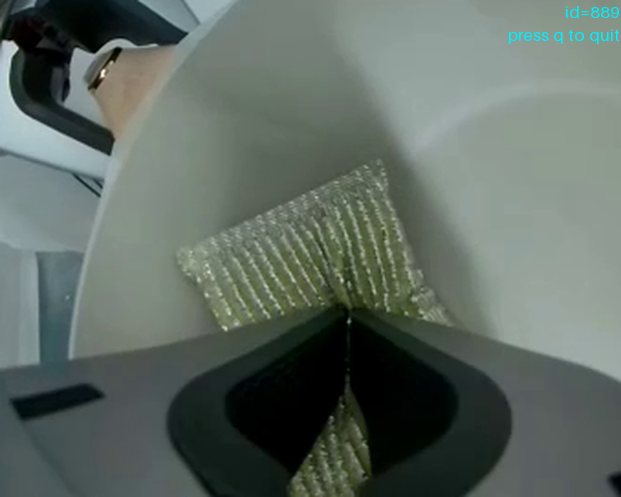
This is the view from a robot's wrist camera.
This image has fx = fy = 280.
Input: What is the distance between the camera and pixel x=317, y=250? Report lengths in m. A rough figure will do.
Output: 0.12 m.
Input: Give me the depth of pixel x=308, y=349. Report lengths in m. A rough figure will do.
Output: 0.09 m.
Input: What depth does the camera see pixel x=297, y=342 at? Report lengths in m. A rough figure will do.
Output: 0.09 m.
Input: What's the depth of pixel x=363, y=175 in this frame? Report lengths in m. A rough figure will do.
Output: 0.12 m.
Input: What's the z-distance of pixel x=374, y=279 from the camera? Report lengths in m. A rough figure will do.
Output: 0.12 m.
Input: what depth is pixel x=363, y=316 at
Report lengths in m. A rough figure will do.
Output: 0.10 m.
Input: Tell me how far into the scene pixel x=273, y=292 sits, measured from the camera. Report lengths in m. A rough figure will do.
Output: 0.13 m.
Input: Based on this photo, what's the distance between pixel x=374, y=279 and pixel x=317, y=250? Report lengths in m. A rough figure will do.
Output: 0.03 m.
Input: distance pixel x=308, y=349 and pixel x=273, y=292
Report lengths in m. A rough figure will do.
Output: 0.04 m.
